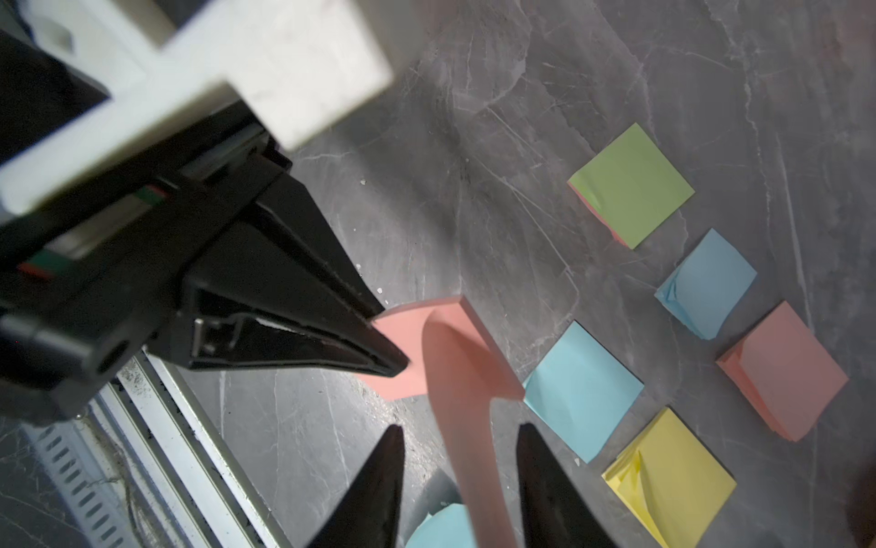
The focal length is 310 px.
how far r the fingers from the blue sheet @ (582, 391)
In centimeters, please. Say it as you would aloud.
twenty centimetres
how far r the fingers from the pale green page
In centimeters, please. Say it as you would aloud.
twenty-five centimetres
